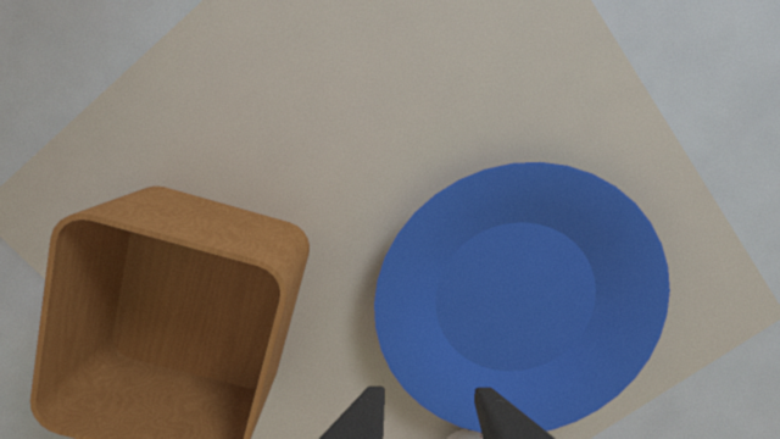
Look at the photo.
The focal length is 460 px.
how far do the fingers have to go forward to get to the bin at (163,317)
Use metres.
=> 0.178
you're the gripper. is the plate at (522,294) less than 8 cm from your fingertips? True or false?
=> False
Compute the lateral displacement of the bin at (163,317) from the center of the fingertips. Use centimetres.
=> left: 17.1
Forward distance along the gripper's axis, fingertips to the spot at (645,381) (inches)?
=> 7.6
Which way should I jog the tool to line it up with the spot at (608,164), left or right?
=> right
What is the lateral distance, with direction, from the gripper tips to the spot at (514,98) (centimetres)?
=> right: 6.5
